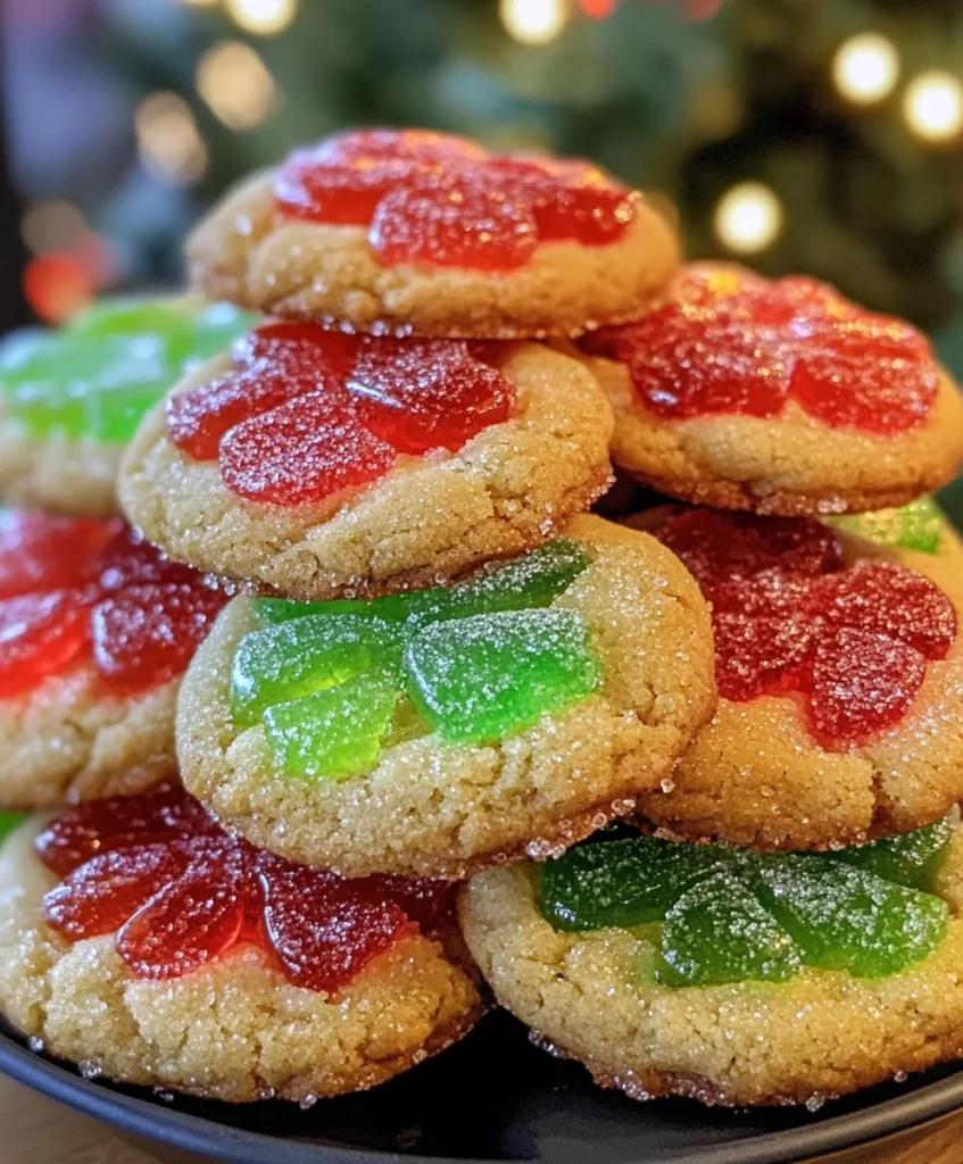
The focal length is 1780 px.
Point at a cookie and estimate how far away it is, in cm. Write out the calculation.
Location: (451, 708)
Edges: (182, 773), (708, 651)
Apparent size = √((708 − 182)² + (773 − 651)²) = 540 px
Actual size ≈ 6.7 cm
Distance from the camera = focal length × actual size ÷ apparent size = 1780 × 6.7 ÷ 540 = 22.1 cm
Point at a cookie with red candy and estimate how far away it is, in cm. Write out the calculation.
Location: (436, 241)
Edges: (194, 231), (677, 251)
Apparent size = √((677 − 194)² + (251 − 231)²) = 483 px
Actual size ≈ 7.1 cm
Distance from the camera = focal length × actual size ÷ apparent size = 1780 × 7.1 ÷ 483 = 26.2 cm
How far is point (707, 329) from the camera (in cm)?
26.6
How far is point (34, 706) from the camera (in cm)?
26.1
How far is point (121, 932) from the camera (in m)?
0.232
